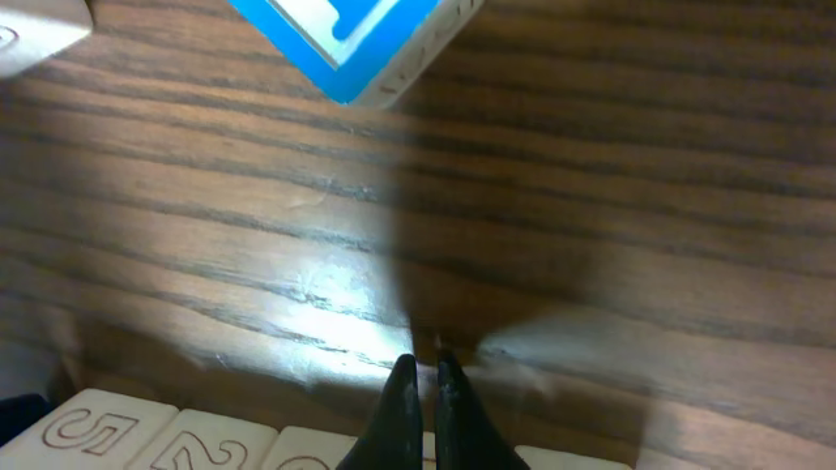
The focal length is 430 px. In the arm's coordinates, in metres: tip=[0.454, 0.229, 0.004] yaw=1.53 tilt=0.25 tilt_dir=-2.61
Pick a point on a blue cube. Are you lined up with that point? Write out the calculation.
Blue cube: pixel (361, 45)
Spot straight below the gripper: (419, 364)
Gap right in the picture ≈ -0.004 m
Gap up in the picture ≈ 0.067 m
Picture right, in the arm's axes = (cos(yaw), sin(yaw)) = (cos(1.53), sin(1.53)) = (0.041, 0.999)
Picture up, in the arm's axes = (-sin(yaw), cos(yaw)) = (-0.999, 0.041)
Move = gap right × picture right + gap up × picture up = -0.004 × (0.041, 0.999) + 0.067 × (-0.999, 0.041) = (-0.067, -0.001) m
Target = tip + move = (0.454, 0.229) + (-0.067, -0.001) = (0.387, 0.228) m
Length of the move = √((-0.067)² + (-0.001)²) = 0.067 m
Lined up (within 0.02 m)? 0.067 ≥ 0.02, so no
